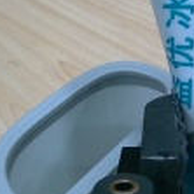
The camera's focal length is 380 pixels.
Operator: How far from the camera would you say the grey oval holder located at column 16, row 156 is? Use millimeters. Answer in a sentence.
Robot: The depth of the grey oval holder located at column 16, row 156 is 142 mm.
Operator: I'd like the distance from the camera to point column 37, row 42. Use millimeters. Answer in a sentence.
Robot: Point column 37, row 42 lies at roughly 356 mm from the camera.
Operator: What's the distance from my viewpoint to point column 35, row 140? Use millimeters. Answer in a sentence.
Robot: Point column 35, row 140 is at a depth of 149 mm.
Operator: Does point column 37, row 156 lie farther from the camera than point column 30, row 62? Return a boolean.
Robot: false
